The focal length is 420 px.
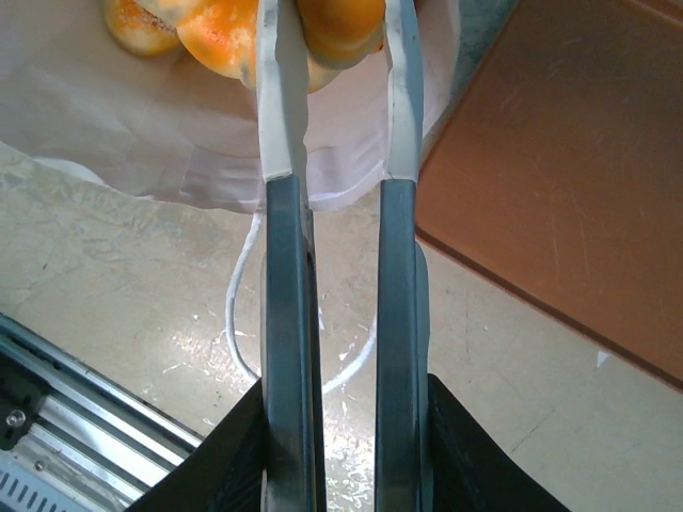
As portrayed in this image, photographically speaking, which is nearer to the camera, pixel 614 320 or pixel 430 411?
pixel 430 411

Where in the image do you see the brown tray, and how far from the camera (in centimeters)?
(576, 160), 34.5 centimeters

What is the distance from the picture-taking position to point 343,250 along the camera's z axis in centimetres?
36.6

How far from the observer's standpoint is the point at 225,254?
37.5 centimetres

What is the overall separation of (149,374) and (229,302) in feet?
0.333

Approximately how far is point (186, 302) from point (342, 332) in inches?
5.66

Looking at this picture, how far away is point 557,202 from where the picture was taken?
0.346 metres

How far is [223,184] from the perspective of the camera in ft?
0.732

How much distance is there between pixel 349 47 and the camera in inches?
4.89

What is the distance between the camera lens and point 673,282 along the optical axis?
1.104 ft

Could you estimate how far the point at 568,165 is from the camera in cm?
34.5

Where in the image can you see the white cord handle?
(229, 308)

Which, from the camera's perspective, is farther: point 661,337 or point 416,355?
point 661,337

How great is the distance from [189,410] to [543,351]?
31.4cm

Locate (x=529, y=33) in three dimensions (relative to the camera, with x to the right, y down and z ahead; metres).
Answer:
(0.159, -0.186, 0.350)

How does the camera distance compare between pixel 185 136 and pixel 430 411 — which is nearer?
pixel 430 411

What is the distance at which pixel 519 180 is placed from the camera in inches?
13.73

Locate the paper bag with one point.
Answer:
(160, 128)

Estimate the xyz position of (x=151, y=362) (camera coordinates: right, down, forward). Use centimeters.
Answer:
(-17.4, 9.9, 38.1)

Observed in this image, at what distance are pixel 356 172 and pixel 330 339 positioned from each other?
0.190 meters
